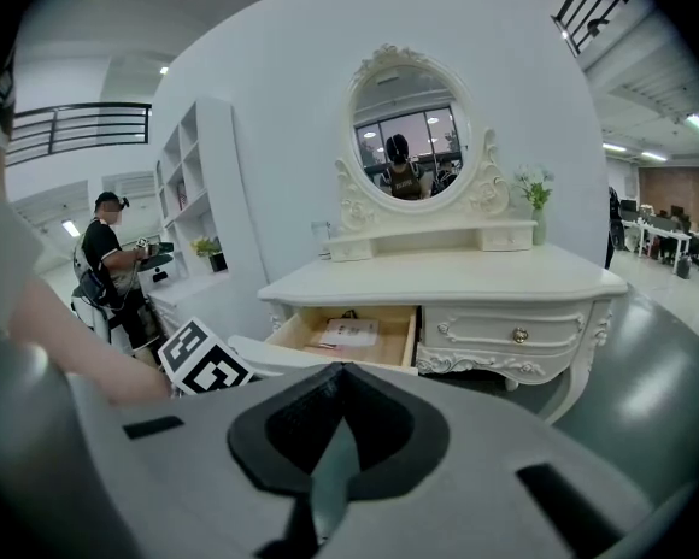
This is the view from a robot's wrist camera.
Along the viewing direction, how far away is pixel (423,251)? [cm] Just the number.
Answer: 65.7
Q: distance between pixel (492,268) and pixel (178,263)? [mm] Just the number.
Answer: 2132
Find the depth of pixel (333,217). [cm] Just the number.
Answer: 83.3
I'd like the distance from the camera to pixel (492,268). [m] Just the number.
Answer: 0.389
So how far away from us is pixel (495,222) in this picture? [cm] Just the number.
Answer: 47.7
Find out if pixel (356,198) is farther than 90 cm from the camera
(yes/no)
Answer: No
